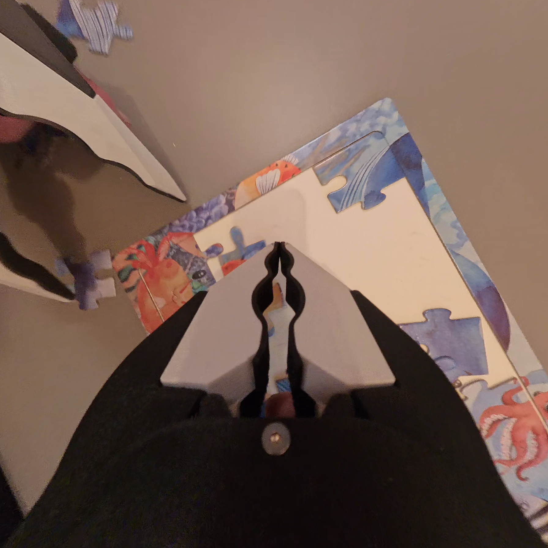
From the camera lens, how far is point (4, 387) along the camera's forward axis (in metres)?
0.201

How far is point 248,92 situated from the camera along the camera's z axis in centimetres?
16.1

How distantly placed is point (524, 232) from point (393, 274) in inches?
3.02

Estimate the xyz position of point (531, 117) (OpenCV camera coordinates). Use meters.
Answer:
(0.150, -0.091, 0.137)

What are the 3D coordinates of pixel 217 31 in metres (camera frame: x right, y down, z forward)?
(-0.038, -0.164, 0.162)

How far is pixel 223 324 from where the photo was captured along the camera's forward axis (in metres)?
0.081

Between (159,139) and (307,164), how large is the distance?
4.14 inches

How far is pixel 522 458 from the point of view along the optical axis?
0.145 metres

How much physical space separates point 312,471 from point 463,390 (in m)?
0.153

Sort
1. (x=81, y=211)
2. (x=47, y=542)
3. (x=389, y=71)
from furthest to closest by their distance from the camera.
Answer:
1. (x=81, y=211)
2. (x=389, y=71)
3. (x=47, y=542)

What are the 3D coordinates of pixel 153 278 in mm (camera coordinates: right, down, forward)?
(-85, 2, 178)

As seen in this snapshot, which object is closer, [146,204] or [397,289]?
[397,289]

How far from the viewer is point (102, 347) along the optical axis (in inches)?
7.33

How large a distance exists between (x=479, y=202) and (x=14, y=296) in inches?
13.09

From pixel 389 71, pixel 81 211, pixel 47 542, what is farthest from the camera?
pixel 81 211

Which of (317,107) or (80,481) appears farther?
(317,107)

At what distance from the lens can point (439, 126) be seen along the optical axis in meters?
0.145

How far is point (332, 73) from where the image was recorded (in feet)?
0.501

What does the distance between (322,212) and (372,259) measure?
4.4 centimetres

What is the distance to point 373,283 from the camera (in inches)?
6.10

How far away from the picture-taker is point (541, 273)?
0.458 feet

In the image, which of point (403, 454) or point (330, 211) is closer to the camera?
point (403, 454)

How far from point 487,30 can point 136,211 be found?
24.7cm
